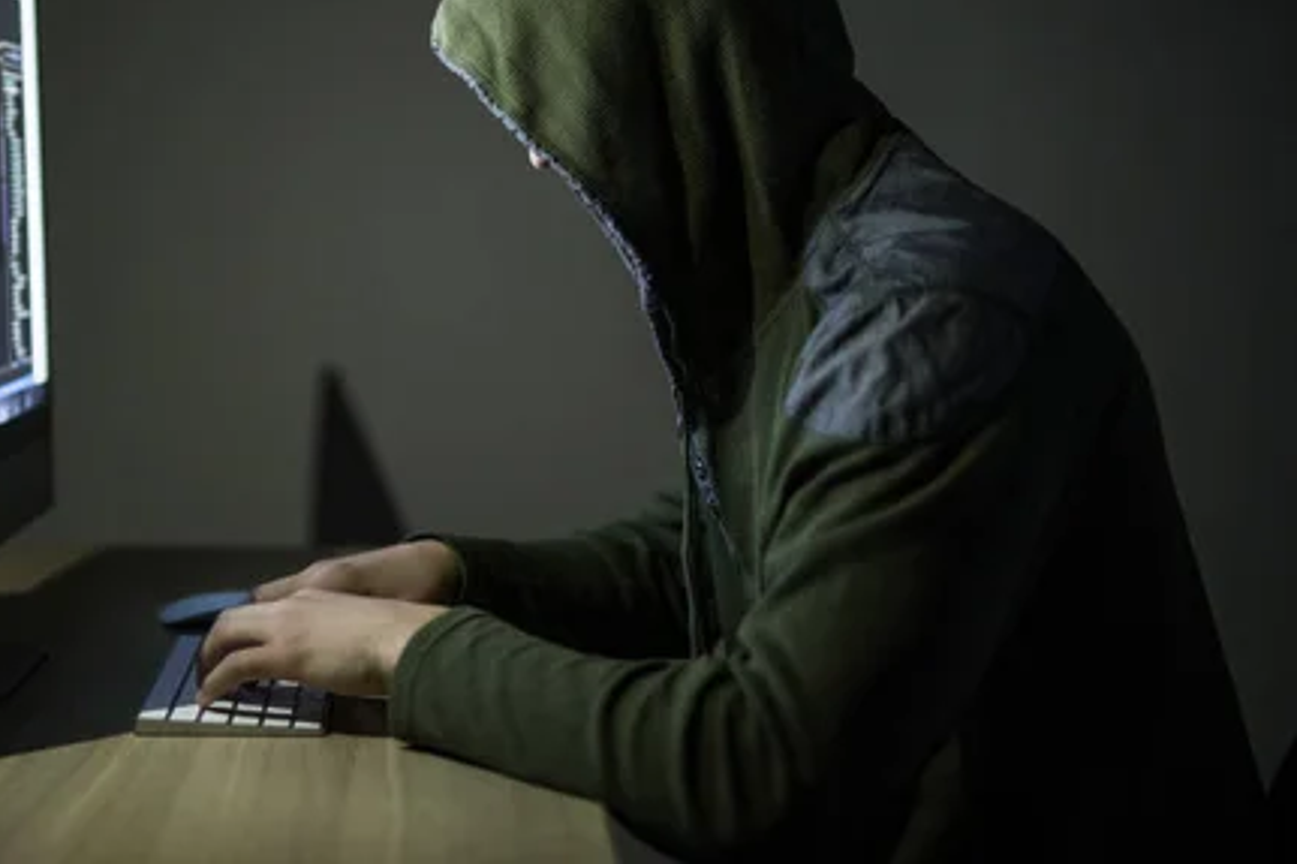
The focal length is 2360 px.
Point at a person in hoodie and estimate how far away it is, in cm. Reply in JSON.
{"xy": [817, 438], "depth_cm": 129.8}
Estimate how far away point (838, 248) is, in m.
1.369
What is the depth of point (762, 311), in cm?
141.0
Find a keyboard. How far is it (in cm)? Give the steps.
Location: (230, 708)
Edges: (148, 696), (326, 714)
Apparent span = √((326 − 148)² + (714 − 696)²) = 179 px
Real span ≈ 10.8 cm
Depth = focal length × real span / apparent span = 2360 × 10.8 / 179 = 142.4 cm
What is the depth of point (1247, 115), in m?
2.018
